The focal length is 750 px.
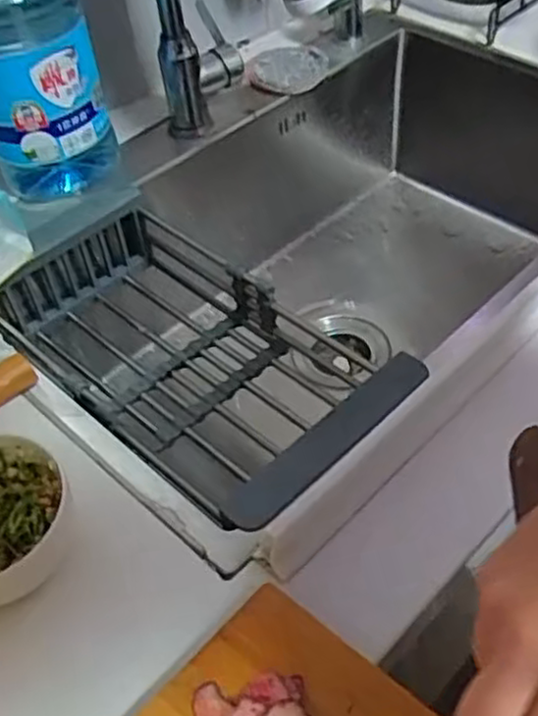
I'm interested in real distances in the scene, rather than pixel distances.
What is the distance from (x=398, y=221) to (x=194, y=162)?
320 millimetres

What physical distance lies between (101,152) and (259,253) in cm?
25.0

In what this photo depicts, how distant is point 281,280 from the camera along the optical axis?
918 millimetres

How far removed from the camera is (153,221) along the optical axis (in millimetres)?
743

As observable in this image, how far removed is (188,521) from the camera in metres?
0.486

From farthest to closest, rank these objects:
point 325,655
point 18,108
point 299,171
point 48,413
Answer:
1. point 299,171
2. point 18,108
3. point 48,413
4. point 325,655

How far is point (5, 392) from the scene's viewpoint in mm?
548

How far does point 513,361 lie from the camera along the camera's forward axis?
568 millimetres

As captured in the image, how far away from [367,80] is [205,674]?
0.739m

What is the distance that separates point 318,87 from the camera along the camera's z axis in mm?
858

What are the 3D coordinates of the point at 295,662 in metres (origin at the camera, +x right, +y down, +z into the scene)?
(0.014, 0.167, 0.398)

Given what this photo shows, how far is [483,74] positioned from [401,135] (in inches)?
5.29

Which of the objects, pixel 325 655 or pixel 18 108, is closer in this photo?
pixel 325 655

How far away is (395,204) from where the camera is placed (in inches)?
39.87

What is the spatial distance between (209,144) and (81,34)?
178 millimetres

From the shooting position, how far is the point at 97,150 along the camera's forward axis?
0.763m

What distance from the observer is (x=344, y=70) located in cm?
89.5

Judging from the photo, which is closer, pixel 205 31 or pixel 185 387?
pixel 185 387

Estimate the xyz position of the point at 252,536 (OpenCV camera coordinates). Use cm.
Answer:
(-1.0, 11.5, 47.4)

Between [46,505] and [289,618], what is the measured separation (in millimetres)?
169

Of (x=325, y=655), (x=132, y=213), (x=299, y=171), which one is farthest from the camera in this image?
(x=299, y=171)

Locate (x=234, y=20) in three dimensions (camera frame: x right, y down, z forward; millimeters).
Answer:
(-39, -384, 882)

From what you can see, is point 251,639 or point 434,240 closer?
point 251,639
